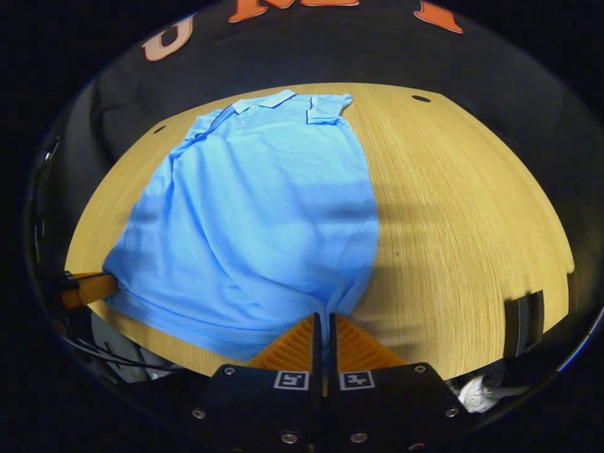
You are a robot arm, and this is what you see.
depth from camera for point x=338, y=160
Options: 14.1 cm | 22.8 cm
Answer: 22.8 cm
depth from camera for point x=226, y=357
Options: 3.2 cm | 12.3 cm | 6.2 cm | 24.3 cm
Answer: 12.3 cm
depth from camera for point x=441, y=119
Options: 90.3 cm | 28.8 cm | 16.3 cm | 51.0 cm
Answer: 28.8 cm
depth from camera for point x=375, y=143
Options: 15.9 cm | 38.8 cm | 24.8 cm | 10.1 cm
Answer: 24.8 cm
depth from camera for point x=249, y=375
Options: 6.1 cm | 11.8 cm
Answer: 6.1 cm
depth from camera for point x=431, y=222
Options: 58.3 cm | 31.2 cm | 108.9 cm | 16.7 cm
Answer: 16.7 cm
